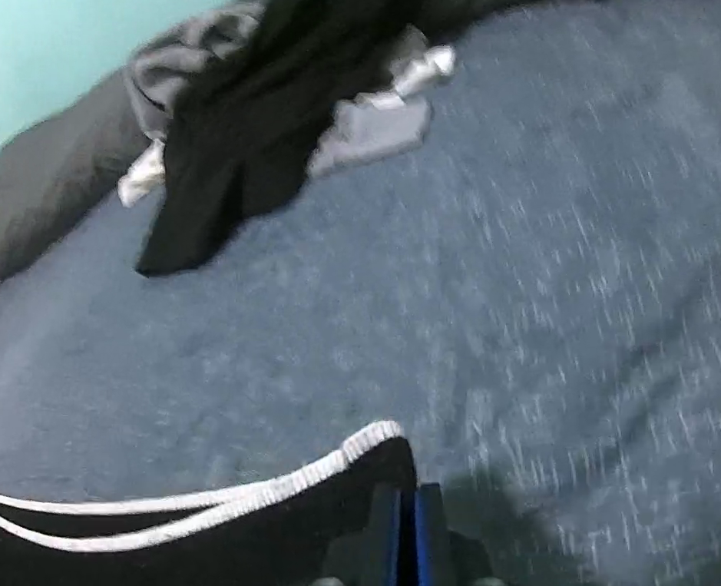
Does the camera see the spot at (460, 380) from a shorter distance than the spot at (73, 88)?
Yep.
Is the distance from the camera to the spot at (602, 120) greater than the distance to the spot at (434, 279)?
Yep.
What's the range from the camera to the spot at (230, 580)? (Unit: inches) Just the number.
6.6
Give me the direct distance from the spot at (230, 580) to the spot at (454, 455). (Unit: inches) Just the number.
4.4
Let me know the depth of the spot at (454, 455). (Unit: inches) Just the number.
7.1
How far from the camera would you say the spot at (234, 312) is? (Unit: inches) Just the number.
13.1
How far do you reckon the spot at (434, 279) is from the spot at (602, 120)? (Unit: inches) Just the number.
7.3
